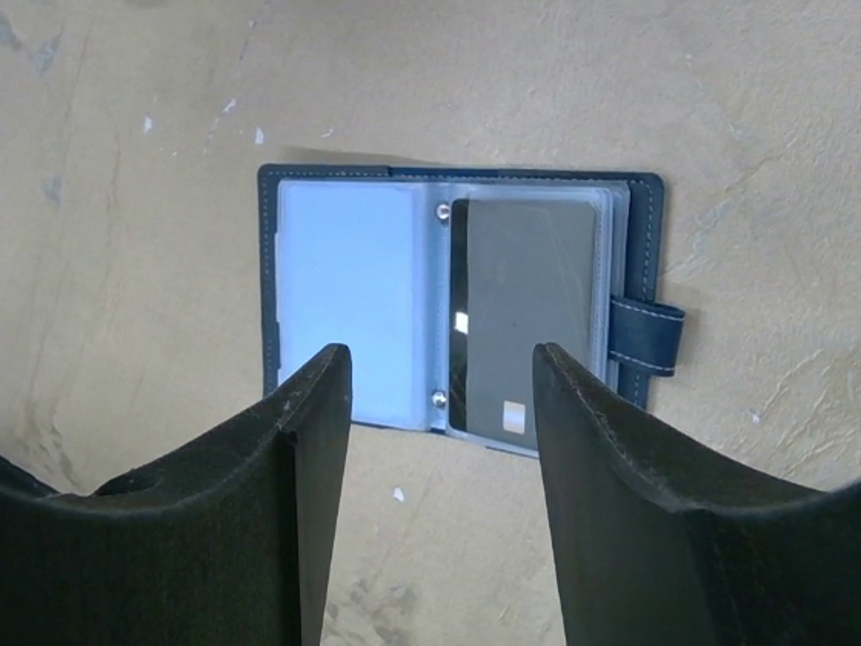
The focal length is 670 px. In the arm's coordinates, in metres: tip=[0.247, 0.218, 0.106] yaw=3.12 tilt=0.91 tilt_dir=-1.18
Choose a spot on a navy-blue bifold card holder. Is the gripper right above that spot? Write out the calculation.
Navy-blue bifold card holder: pixel (460, 300)
Going straight down, the gripper lands at: (555, 315)
Error right in the picture ≈ -0.036 m
Error up in the picture ≈ 0.003 m
Picture right, in the arm's axes = (cos(yaw), sin(yaw)) = (cos(3.12), sin(3.12)) = (-1.000, 0.022)
Picture up, in the arm's axes = (-sin(yaw), cos(yaw)) = (-0.022, -1.000)
Move = error right × picture right + error up × picture up = -0.036 × (-1.000, 0.022) + 0.003 × (-0.022, -1.000) = (0.036, -0.004) m
Goal = tip + move = (0.247, 0.218) + (0.036, -0.004) = (0.283, 0.214) m
Distance to move = √(0.036² + (-0.004)²) = 0.036 m
Lined up (within 0.02 m)? 0.036 ≥ 0.02, so no
